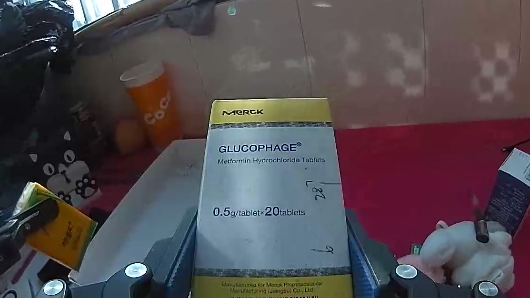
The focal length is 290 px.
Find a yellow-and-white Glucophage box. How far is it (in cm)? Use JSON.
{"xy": [271, 295], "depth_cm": 8.6}
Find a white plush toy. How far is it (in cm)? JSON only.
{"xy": [454, 247], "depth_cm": 20.8}
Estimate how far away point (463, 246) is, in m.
0.208
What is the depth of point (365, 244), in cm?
9.0
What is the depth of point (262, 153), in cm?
11.8
